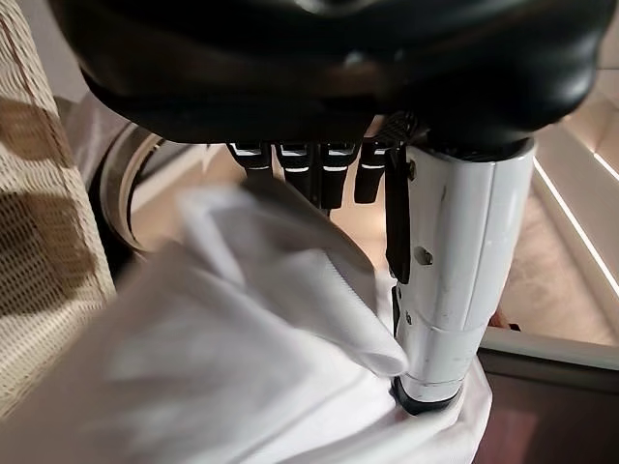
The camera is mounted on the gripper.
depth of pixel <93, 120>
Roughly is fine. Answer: 0.38 m
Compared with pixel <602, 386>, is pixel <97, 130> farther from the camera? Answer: yes
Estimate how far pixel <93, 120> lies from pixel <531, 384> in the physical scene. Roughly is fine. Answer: 0.55 m
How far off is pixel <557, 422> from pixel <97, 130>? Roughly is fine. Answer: 0.56 m
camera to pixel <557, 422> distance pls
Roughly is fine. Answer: 0.26 m
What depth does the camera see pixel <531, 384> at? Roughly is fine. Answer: 0.29 m
